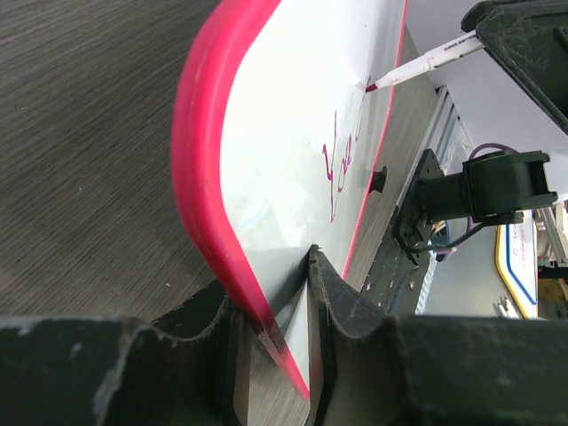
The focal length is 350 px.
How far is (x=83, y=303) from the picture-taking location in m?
0.190

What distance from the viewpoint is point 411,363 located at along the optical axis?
37mm

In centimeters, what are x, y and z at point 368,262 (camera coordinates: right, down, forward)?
(9.6, 5.4, 40.0)

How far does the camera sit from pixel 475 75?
0.652 meters

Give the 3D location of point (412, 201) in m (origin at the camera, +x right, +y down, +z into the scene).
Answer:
(0.175, -0.018, 0.479)

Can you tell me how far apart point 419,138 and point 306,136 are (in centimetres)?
50.7

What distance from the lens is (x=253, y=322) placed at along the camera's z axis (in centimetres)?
10.2

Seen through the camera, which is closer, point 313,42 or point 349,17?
point 313,42

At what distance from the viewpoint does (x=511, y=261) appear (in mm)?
786

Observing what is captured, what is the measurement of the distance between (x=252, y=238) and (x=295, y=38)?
50mm

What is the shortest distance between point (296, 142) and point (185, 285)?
164 millimetres

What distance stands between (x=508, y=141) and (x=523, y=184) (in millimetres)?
400

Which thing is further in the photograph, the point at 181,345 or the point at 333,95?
the point at 333,95

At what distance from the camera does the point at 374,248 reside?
41.2 centimetres

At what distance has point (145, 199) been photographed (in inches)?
8.82

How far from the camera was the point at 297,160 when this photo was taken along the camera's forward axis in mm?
107

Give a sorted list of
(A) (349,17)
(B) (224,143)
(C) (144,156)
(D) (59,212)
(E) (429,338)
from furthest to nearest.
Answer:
1. (C) (144,156)
2. (D) (59,212)
3. (A) (349,17)
4. (B) (224,143)
5. (E) (429,338)

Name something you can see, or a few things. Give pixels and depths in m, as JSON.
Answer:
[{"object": "marker", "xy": [426, 65], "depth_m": 0.187}]
